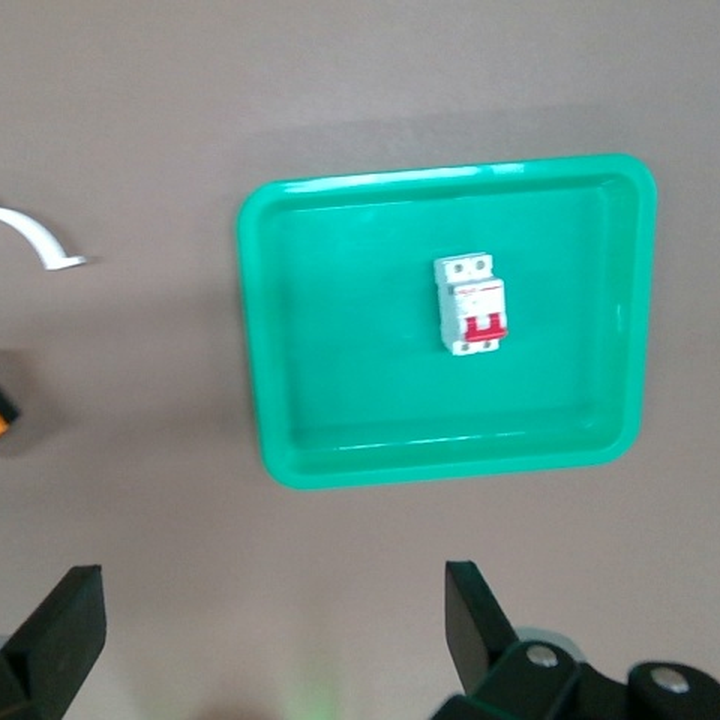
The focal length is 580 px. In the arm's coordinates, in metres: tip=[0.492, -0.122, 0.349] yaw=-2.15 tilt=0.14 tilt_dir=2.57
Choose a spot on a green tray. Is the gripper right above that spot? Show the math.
Green tray: pixel (363, 396)
Going straight down, the gripper lands at: (295, 329)
Gap right in the image ≈ 0.060 m
Gap up in the image ≈ -0.062 m
Image right, in the arm's axes = (cos(yaw), sin(yaw)) = (cos(-2.15), sin(-2.15)) = (-0.547, -0.837)
Image up, in the arm's axes = (-sin(yaw), cos(yaw)) = (0.837, -0.547)
Move = gap right × image right + gap up × image up = 0.060 × (-0.547, -0.837) + (-0.062) × (0.837, -0.547) = (-0.085, -0.016) m
Target = tip + move = (0.492, -0.122) + (-0.085, -0.016) = (0.407, -0.138) m
Distance to move = √((-0.085)² + (-0.016)²) = 0.086 m
Lined up (within 0.02 m)? 0.086 ≥ 0.02, so no
